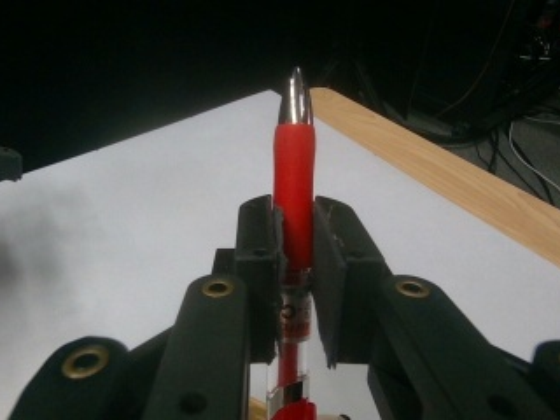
Input: how far is the spot at (x=195, y=214) from the spot at (x=357, y=191) in real life
Output: 0.16 m.
Input: How much extra distance from the camera does the spot at (x=494, y=58) have compared with the spot at (x=195, y=214)?
Output: 0.93 m.
Input: If I drew a straight line from the spot at (x=240, y=336) to the spot at (x=536, y=118), how long would it be?
Output: 2.07 m.
Input: Who is nearer to the camera, the spot at (x=357, y=191) or the spot at (x=536, y=118)?
Output: The spot at (x=357, y=191).
Input: Between the spot at (x=160, y=210) and the spot at (x=240, y=336), what's closest to the camera?
Output: The spot at (x=240, y=336).
